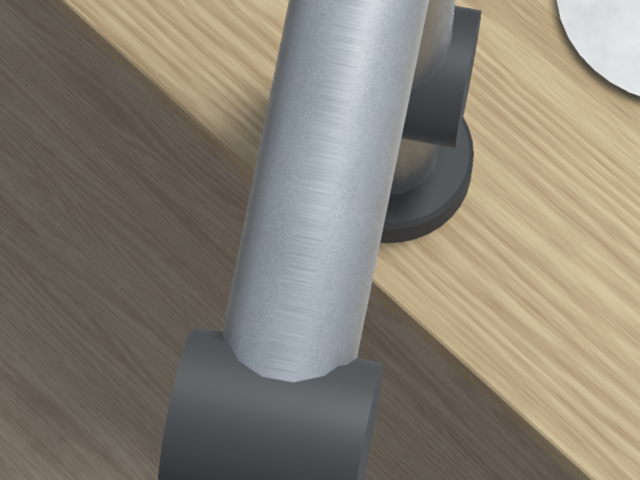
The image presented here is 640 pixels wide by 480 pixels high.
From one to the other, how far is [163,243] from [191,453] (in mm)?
1312

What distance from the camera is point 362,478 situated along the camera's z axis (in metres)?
1.61

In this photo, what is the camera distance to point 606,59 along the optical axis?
222.5 centimetres

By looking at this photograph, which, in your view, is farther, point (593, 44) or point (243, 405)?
point (593, 44)

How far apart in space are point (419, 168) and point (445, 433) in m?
0.69

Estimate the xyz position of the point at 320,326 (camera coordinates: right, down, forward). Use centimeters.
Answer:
(0.0, 5.2, 155.3)

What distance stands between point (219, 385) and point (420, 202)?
0.62 meters

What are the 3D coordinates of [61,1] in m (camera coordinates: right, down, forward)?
(-0.225, -0.208, 2.265)

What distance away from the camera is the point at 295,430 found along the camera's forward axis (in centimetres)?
153.7

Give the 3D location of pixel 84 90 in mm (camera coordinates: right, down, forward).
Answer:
(-265, -168, 2924)

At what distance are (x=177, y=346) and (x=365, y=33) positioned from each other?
128.4 centimetres

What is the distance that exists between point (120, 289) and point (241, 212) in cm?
16.0

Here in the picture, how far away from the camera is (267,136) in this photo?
1.57 metres

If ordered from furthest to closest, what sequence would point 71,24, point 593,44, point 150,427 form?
point 71,24 → point 150,427 → point 593,44

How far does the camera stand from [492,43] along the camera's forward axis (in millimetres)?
2245

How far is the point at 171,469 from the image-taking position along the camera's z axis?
61.07 inches

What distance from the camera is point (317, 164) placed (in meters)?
1.55

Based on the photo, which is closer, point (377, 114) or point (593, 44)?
point (377, 114)

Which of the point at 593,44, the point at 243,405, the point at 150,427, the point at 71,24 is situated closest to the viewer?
the point at 243,405

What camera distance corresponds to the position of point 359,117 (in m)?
1.55

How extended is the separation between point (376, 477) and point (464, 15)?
2.798 ft

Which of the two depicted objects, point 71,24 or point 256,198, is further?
point 71,24

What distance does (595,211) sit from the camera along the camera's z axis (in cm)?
218.0
